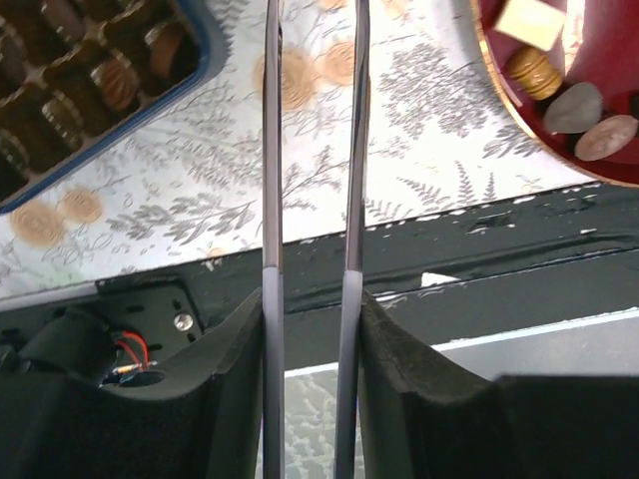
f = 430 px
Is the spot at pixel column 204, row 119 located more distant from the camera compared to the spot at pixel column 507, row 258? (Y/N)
N
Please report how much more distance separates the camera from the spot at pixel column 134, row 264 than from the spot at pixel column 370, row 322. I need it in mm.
224
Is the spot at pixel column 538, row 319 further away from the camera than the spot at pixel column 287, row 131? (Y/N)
Y
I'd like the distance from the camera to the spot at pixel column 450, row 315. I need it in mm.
355
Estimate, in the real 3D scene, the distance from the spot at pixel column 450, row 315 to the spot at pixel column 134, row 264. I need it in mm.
259
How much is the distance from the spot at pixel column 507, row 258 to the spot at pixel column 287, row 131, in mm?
196
